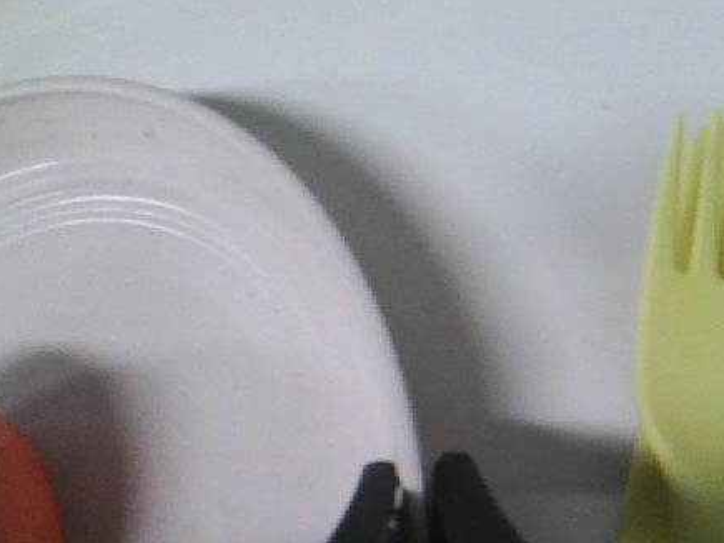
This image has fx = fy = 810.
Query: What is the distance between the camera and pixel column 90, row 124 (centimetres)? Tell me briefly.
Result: Somewhere near 16.3 cm.
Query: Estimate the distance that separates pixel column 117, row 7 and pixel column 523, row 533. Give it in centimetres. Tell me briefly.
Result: 15.6 cm
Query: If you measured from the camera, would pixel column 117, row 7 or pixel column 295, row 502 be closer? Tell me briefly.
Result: That would be pixel column 295, row 502.
